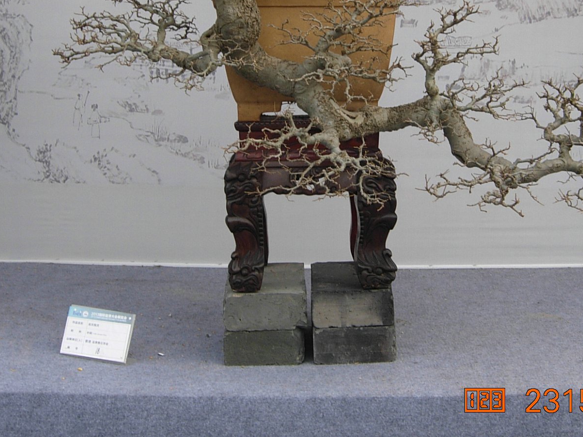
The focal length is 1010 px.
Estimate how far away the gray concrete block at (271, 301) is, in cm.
163.1
